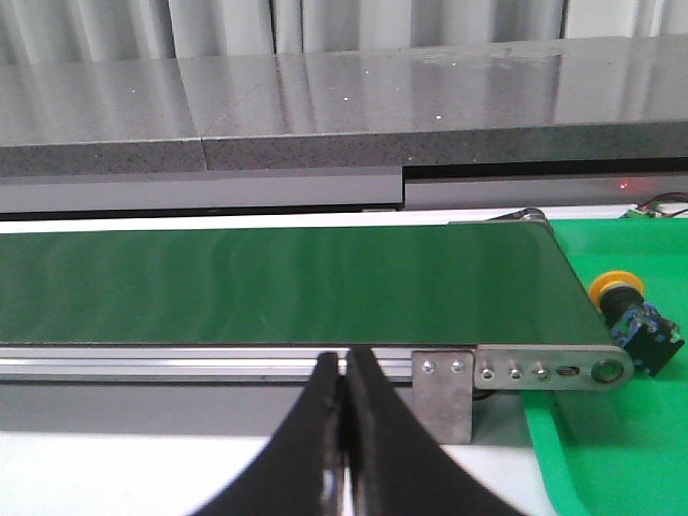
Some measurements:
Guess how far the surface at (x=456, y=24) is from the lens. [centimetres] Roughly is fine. approximately 109 cm
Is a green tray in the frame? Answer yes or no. yes
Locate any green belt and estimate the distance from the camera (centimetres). (x=281, y=284), 36 cm
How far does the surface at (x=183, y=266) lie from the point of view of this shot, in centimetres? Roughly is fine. approximately 39 cm
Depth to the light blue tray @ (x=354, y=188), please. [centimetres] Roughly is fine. not in view
